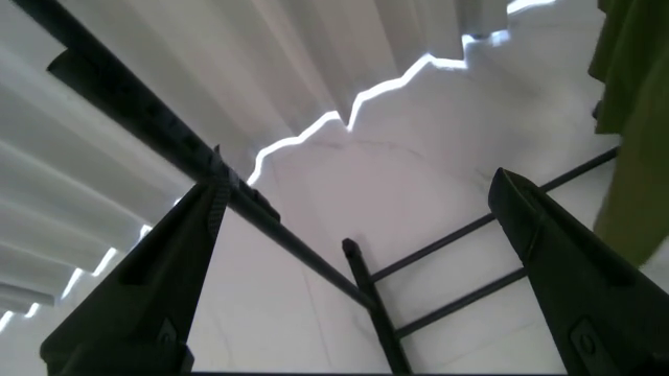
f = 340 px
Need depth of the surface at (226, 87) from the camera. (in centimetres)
104.8cm
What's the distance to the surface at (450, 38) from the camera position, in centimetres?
106.5cm
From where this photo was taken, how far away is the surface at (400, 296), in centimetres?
79.4cm
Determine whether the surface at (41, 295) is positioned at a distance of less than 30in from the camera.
No
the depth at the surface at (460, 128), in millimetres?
976mm
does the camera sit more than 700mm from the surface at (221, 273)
Yes
